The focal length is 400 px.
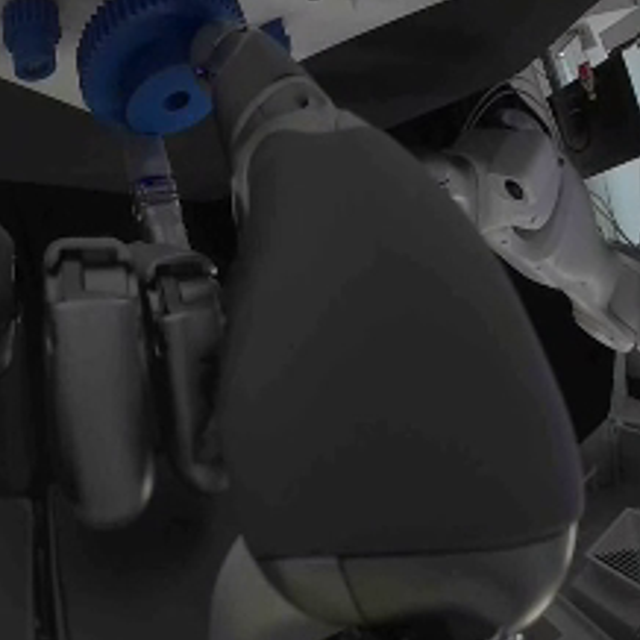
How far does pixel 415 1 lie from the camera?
0.21 m

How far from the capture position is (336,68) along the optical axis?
28.9 cm

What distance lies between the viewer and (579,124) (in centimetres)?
137.9

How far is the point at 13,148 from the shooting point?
0.618 feet

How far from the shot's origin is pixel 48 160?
0.750ft

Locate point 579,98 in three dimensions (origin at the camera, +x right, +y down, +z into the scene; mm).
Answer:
(1102, -646, 1343)

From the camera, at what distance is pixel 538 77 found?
4.736ft

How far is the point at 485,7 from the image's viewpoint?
0.870ft

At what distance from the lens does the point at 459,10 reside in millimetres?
254

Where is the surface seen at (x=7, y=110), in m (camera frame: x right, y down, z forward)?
(-0.162, -0.081, 0.148)

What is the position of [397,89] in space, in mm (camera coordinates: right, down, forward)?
(95, -204, 413)

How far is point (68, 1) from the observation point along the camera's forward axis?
102mm

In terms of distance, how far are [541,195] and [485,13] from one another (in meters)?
0.13
